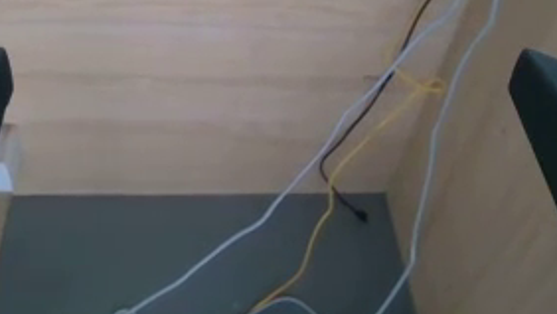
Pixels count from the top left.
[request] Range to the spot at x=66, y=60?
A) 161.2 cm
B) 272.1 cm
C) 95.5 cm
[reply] C) 95.5 cm
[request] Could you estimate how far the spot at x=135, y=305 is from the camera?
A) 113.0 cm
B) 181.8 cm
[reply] A) 113.0 cm
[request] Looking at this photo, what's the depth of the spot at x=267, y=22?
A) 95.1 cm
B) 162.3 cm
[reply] A) 95.1 cm
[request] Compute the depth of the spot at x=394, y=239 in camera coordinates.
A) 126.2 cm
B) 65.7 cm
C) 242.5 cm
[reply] A) 126.2 cm
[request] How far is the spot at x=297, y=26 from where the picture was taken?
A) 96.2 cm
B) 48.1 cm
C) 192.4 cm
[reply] A) 96.2 cm
